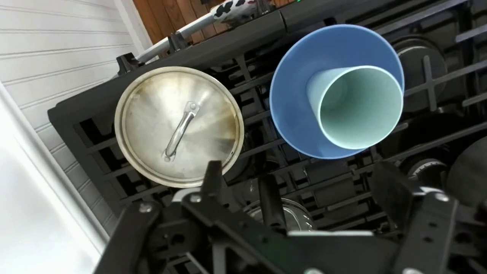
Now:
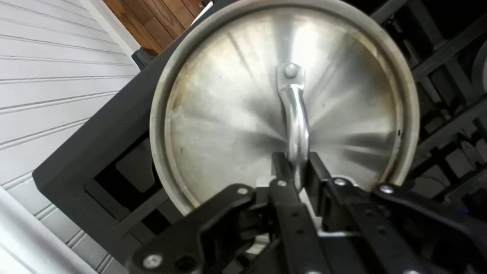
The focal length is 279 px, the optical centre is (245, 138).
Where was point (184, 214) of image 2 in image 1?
[122, 152]
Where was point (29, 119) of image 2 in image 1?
[37, 63]
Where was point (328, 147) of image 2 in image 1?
[196, 141]
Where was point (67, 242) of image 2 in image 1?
[50, 150]
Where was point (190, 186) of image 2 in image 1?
[128, 140]
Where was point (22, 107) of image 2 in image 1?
[33, 53]
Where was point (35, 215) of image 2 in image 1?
[35, 129]
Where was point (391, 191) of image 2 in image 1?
on the gripper
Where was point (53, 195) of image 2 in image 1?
[56, 124]
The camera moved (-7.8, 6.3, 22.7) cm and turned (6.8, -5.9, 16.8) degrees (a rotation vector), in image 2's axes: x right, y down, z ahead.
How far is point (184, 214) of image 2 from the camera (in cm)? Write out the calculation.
Same point in image 1: (122, 152)
Lens distortion: small
Without the rotation = (122, 152) rotated by (-6.8, 5.9, -16.8) degrees = (166, 214)
Disparity in x = 166 - 184 = -18 px
Pixels from centre = 166 - 245 = -79 px
Depth = (focal length · move right - pixels from centre · move ahead) / disparity = (279 · (-7.8) - (-79) · 22.7) / (-18) = (-2176.2 - (-1793.3)) / (-18) = -382.9 / (-18) = 21.3 cm
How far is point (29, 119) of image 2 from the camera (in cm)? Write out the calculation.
Same point in image 1: (37, 63)
Lens distortion: small
Without the rotation = (37, 63) rotated by (-6.8, 5.9, -16.8) degrees = (74, 155)
Disparity in x = 74 - 29 = 45 px
Pixels from centre = 74 - 245 = -171 px
Depth = (focal length · move right - pixels from centre · move ahead) / disparity = (279 · (-7.8) - (-171) · 22.7) / 45 = (-2176.2 - (-3881.7)) / 45 = 1705.5 / 45 = 37.9 cm
